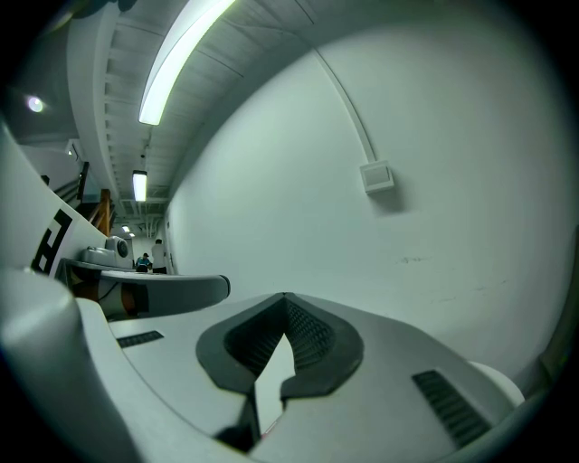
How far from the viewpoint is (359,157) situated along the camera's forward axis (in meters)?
0.413

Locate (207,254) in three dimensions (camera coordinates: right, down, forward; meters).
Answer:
(-0.747, 0.258, 1.174)

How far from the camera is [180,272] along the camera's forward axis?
6.865 ft

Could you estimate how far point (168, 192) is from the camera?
2.536 meters

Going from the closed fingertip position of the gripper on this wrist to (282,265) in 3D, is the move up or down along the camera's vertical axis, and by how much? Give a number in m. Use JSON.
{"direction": "down", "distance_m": 0.129}

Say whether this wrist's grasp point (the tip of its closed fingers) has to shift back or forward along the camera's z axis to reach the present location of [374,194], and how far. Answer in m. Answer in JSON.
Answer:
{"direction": "forward", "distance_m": 0.290}

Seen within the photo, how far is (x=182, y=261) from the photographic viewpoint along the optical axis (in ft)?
6.180

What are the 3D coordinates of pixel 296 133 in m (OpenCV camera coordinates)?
(0.043, -0.429, 0.553)

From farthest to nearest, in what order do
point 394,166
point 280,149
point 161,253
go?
point 161,253 → point 280,149 → point 394,166

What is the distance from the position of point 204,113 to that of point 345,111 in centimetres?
160.6

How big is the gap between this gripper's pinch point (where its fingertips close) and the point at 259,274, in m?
0.689

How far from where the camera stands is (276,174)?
0.632m

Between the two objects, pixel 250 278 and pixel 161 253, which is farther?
pixel 161 253

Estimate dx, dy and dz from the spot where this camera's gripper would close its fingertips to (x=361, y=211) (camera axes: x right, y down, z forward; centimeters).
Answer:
(25.7, -10.7, 31.8)

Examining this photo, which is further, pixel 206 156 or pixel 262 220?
pixel 206 156

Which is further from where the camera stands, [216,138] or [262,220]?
[216,138]

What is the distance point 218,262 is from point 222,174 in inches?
27.67

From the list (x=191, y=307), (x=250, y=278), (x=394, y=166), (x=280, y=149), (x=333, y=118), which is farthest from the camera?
(x=250, y=278)

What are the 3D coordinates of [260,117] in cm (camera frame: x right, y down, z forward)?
(-16.2, -66.8, 69.0)

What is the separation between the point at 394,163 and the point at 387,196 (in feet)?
0.373

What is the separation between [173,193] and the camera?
2162 mm

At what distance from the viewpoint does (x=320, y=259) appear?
1.713 feet

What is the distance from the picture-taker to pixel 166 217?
2808 millimetres

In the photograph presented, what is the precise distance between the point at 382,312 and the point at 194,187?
182.7 cm

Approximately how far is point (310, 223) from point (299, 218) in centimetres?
5.5

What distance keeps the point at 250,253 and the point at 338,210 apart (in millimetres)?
553

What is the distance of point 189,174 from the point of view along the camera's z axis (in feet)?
4.843
